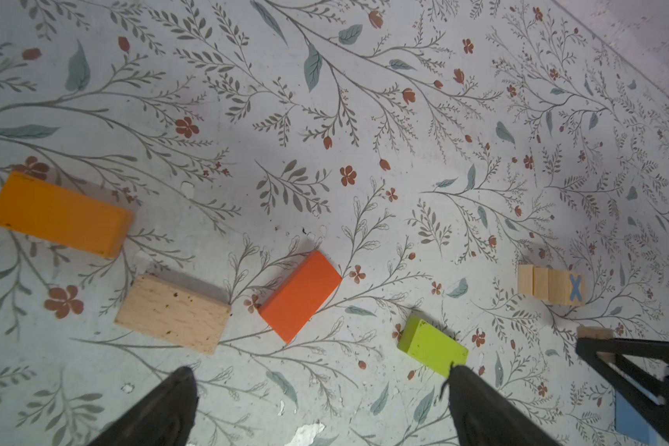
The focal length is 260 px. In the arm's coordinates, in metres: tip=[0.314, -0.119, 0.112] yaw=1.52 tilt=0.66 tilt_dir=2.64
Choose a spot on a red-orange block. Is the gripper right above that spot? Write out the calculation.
Red-orange block: at (307, 288)
Going straight down, the gripper lands at: (279, 326)
Error right in the image: about 0.019 m
Error up in the image: about 0.023 m
Image right, in the arm's axes = (cos(yaw), sin(yaw)) = (cos(1.52), sin(1.52)) = (0.051, 0.999)
Image up, in the arm's axes = (-sin(yaw), cos(yaw)) = (-0.999, 0.051)
Move = error right * image right + error up * image up = 0.019 * (0.051, 0.999) + 0.023 * (-0.999, 0.051) = (-0.022, 0.020) m
New position = tip + move = (0.314, -0.119) + (-0.022, 0.020) = (0.292, -0.099) m
Distance to move = sqrt((-0.022)^2 + 0.020^2) = 0.030 m
Lined up (within 0.02 m)? 0.030 >= 0.02, so no
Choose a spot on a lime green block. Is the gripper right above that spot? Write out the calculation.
Lime green block: at (424, 342)
Going straight down, the gripper lands at: (279, 326)
Error right in the image: about 0.121 m
Error up in the image: about -0.022 m
Image right, in the arm's axes = (cos(yaw), sin(yaw)) = (cos(1.52), sin(1.52)) = (0.051, 0.999)
Image up, in the arm's axes = (-sin(yaw), cos(yaw)) = (-0.999, 0.051)
Move = error right * image right + error up * image up = 0.121 * (0.051, 0.999) + (-0.022) * (-0.999, 0.051) = (0.028, 0.120) m
New position = tip + move = (0.314, -0.119) + (0.028, 0.120) = (0.342, 0.001) m
Distance to move = sqrt(0.028^2 + 0.120^2) = 0.123 m
Lined up (within 0.02 m)? 0.123 >= 0.02, so no
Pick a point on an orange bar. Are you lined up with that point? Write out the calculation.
Orange bar: at (36, 208)
Going straight down, the gripper lands at: (279, 326)
Error right in the image: about -0.137 m
Error up in the image: about 0.068 m
Image right, in the arm's axes = (cos(yaw), sin(yaw)) = (cos(1.52), sin(1.52)) = (0.051, 0.999)
Image up, in the arm's axes = (-sin(yaw), cos(yaw)) = (-0.999, 0.051)
Move = error right * image right + error up * image up = -0.137 * (0.051, 0.999) + 0.068 * (-0.999, 0.051) = (-0.075, -0.133) m
New position = tip + move = (0.314, -0.119) + (-0.075, -0.133) = (0.239, -0.252) m
Distance to move = sqrt((-0.075)^2 + (-0.133)^2) = 0.153 m
Lined up (within 0.02 m)? 0.153 >= 0.02, so no
